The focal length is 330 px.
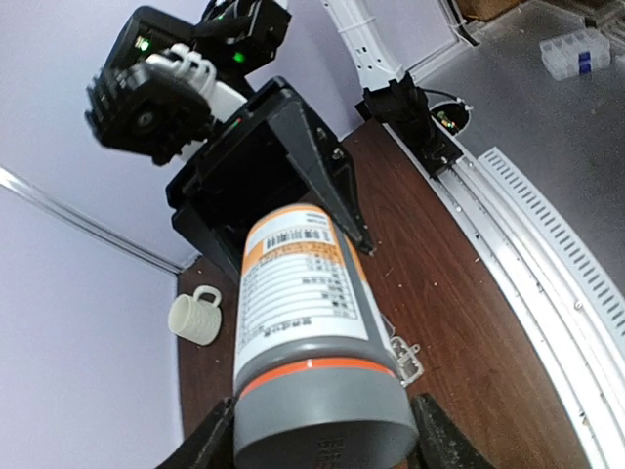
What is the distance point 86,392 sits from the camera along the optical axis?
52.2 centimetres

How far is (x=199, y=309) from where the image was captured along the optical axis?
2.165 ft

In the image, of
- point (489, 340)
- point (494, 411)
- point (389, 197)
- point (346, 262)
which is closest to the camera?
point (346, 262)

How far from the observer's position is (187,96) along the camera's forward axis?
0.392 feet

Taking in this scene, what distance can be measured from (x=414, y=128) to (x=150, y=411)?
804mm

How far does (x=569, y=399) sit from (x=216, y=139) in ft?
1.399

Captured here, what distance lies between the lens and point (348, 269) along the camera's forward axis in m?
0.114

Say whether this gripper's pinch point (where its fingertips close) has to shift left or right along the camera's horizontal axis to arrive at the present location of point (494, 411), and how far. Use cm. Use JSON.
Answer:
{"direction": "right", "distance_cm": 20.5}

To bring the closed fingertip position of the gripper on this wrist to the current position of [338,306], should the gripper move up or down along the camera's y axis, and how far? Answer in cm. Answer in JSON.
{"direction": "up", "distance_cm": 3.5}

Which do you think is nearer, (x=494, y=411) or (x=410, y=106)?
(x=494, y=411)

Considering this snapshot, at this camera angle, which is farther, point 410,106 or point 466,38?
point 466,38

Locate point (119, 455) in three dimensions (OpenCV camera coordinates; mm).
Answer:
(-413, 432, 490)

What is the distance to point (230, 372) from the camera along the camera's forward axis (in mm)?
612

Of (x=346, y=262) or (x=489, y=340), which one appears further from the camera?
(x=489, y=340)

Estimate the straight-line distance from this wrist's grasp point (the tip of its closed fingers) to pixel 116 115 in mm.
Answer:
127

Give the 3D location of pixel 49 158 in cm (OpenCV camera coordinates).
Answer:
(-66.7, -21.0, 59.7)

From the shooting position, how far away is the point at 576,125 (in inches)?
15.21

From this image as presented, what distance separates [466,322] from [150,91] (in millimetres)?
417

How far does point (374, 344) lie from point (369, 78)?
45.9cm

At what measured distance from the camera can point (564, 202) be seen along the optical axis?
1.196 ft

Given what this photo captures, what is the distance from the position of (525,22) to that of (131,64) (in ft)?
2.553

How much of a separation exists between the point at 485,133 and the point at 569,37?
0.270 meters

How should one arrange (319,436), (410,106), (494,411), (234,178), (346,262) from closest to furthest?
(319,436), (346,262), (234,178), (494,411), (410,106)

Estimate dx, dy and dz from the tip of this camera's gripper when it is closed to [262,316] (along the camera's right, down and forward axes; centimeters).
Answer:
(-1.9, -3.2, 0.1)

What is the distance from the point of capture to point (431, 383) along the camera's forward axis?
386 mm

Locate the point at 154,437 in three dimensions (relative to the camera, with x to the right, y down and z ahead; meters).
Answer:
(-0.373, 0.431, 0.585)

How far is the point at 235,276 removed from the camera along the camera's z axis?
0.523 feet
